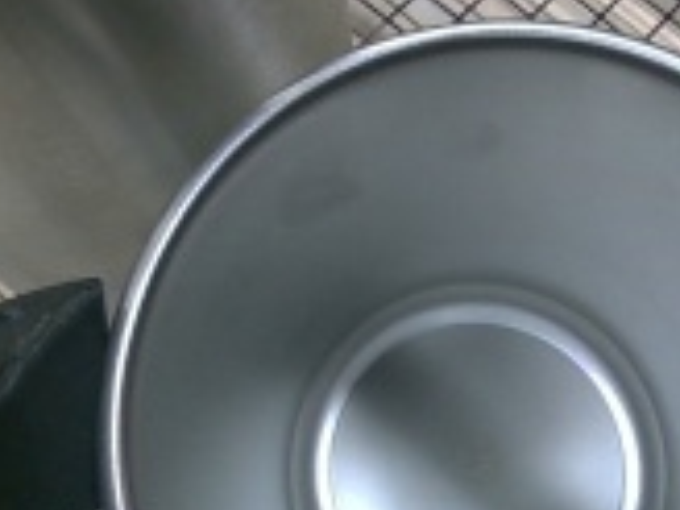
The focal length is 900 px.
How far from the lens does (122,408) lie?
86mm

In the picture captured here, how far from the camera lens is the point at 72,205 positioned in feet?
0.412

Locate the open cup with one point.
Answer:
(512, 387)

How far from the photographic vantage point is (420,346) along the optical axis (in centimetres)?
11.9

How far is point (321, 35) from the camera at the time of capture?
137 mm

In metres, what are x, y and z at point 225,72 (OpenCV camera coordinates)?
(-0.014, -0.023, 0.117)

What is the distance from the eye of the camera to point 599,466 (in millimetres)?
112

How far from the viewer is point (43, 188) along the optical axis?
0.393 ft

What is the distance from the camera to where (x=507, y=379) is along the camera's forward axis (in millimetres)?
117

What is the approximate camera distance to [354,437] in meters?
0.118

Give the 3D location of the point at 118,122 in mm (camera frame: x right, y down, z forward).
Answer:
(-26, -16, 112)
